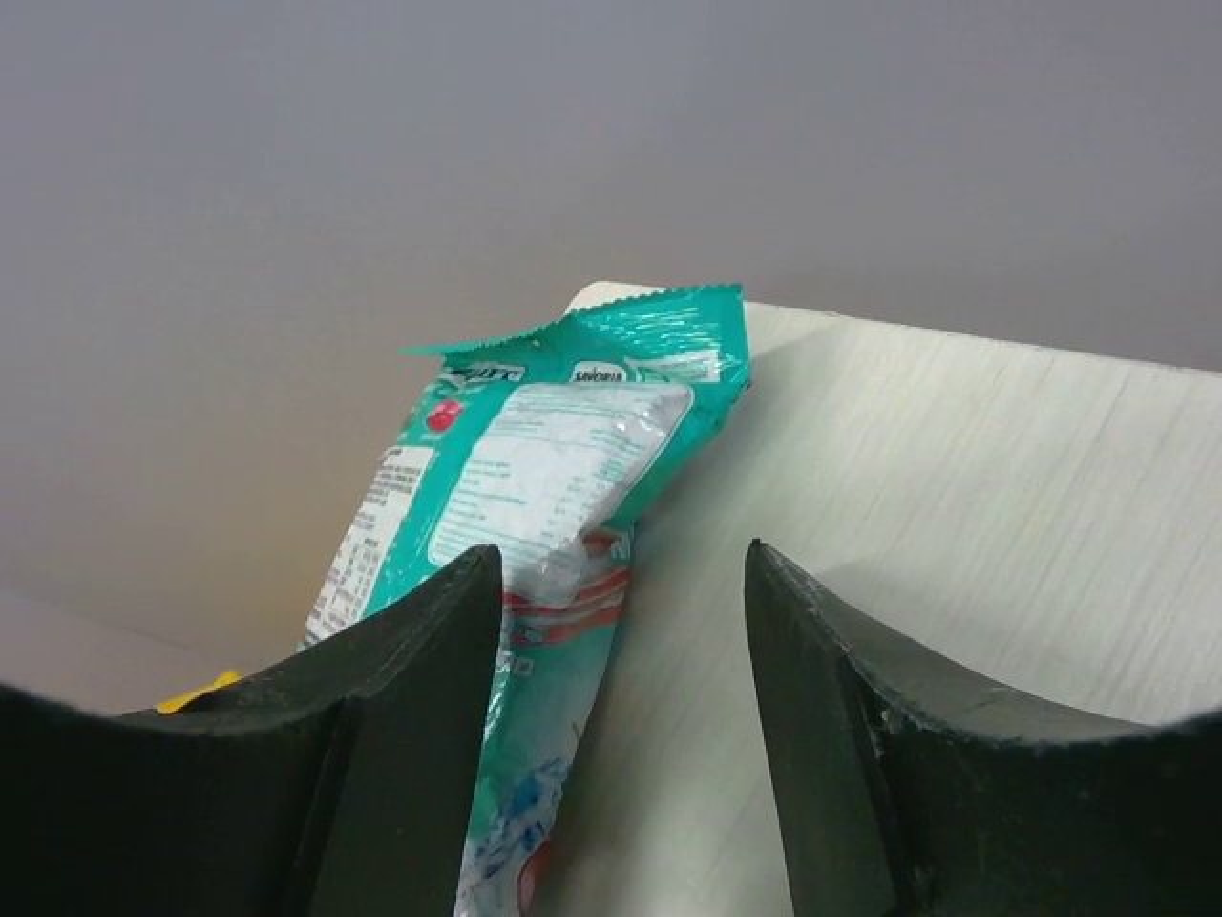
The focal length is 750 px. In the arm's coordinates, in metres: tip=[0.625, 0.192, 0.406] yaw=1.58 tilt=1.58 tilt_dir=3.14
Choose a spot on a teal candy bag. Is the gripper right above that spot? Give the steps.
Teal candy bag: pixel (554, 459)
Going straight down, the gripper lands at: (697, 612)
Error right in the picture ≈ -0.011 m
Error up in the picture ≈ 0.025 m
Picture right, in the arm's axes = (cos(yaw), sin(yaw)) = (cos(1.58), sin(1.58)) = (-0.009, 1.000)
Picture up, in the arm's axes = (-sin(yaw), cos(yaw)) = (-1.000, -0.009)
Move = error right * picture right + error up * picture up = -0.011 * (-0.009, 1.000) + 0.025 * (-1.000, -0.009) = (-0.025, -0.011) m
Goal = tip + move = (0.625, 0.192) + (-0.025, -0.011) = (0.600, 0.181) m
Distance to move = sqrt((-0.025)^2 + (-0.011)^2) = 0.027 m
Lined up (within 0.02 m)? 0.027 >= 0.02, so no
